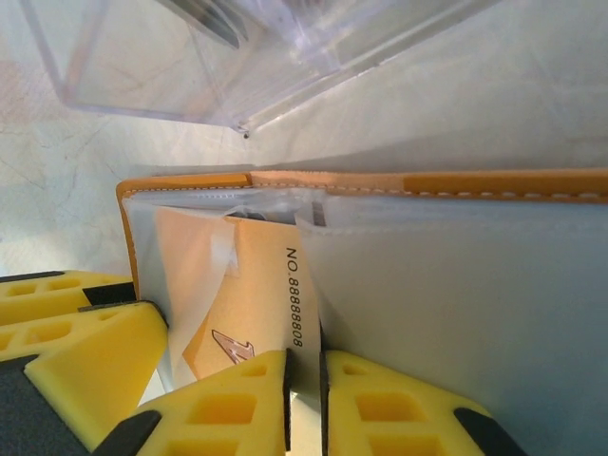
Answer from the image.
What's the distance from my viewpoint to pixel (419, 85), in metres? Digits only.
0.064
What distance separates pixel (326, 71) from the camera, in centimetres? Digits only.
7.4
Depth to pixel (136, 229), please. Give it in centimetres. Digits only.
11.5
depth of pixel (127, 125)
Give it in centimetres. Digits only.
12.2
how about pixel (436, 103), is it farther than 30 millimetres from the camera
Yes.
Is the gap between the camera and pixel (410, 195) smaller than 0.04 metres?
No.
